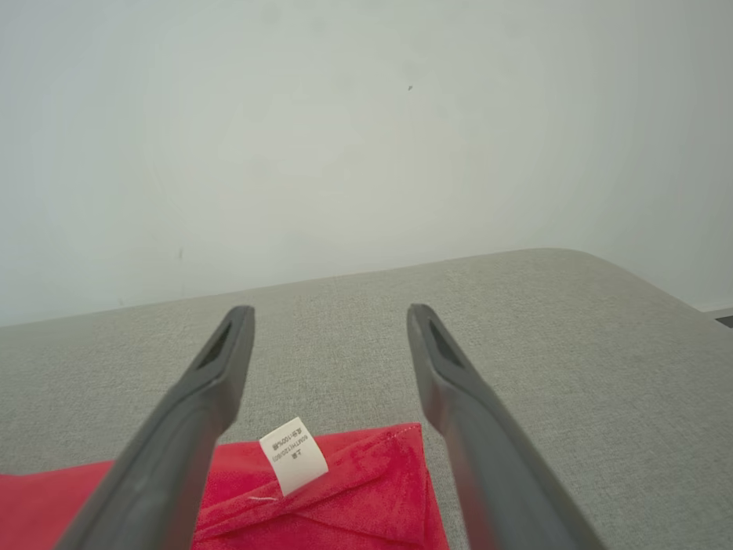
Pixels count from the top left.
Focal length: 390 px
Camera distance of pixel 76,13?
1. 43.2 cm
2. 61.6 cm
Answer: 1. 43.2 cm
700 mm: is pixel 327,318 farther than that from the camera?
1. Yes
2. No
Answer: 2. No
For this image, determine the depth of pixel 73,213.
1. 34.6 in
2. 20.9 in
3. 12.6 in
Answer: 2. 20.9 in
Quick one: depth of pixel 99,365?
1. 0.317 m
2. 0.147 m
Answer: 1. 0.317 m
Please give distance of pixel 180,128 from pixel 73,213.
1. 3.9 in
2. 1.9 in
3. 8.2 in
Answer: 3. 8.2 in
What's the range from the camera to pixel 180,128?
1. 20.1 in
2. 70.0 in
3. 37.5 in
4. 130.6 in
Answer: 1. 20.1 in
